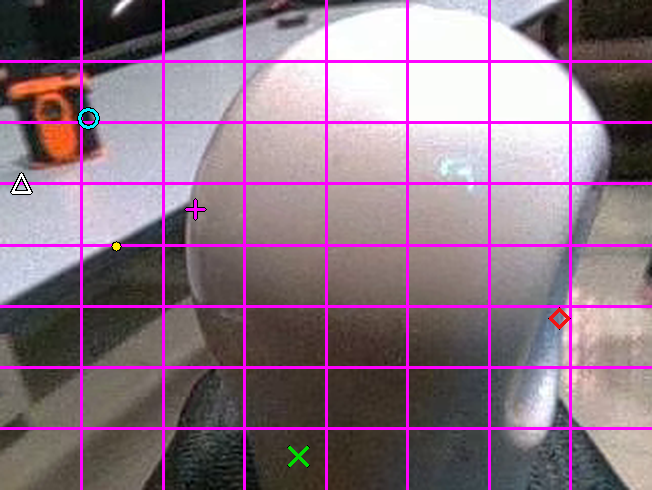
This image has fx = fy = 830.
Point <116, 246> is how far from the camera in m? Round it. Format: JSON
{"value_m": 0.57}
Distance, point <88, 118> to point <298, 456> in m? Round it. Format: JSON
{"value_m": 0.81}
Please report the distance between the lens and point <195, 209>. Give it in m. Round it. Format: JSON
{"value_m": 0.06}
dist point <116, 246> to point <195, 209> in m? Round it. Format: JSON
{"value_m": 0.53}
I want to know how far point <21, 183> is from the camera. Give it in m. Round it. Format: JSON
{"value_m": 0.76}
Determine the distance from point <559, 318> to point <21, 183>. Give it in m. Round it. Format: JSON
{"value_m": 0.77}
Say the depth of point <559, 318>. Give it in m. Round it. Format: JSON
{"value_m": 0.06}
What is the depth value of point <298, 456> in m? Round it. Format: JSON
{"value_m": 0.05}
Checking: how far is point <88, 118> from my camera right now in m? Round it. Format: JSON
{"value_m": 0.82}
